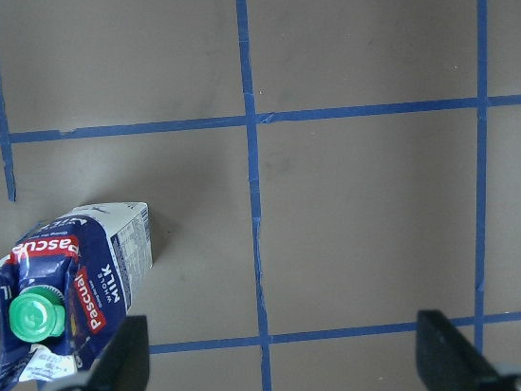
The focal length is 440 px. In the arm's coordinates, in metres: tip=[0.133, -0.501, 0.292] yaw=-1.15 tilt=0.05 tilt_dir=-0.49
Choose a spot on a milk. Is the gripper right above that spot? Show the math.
Milk: pixel (73, 287)
Going straight down, the gripper lands at: (249, 195)
Offset right in the picture ≈ -0.118 m
Offset up in the picture ≈ -0.027 m
Picture right, in the arm's axes = (cos(yaw), sin(yaw)) = (cos(-1.15), sin(-1.15)) = (0.408, -0.913)
Picture up, in the arm's axes = (-sin(yaw), cos(yaw)) = (0.913, 0.408)
Move = offset right · picture right + offset up · picture up = -0.118 · (0.408, -0.913) + (-0.027) · (0.913, 0.408) = (-0.073, 0.097) m
New position = tip + move = (0.133, -0.501) + (-0.073, 0.097) = (0.060, -0.404) m
Length of the move = √((-0.073)² + 0.097²) = 0.121 m
Lined up (within 0.02 m)? 0.121 ≥ 0.02, so no
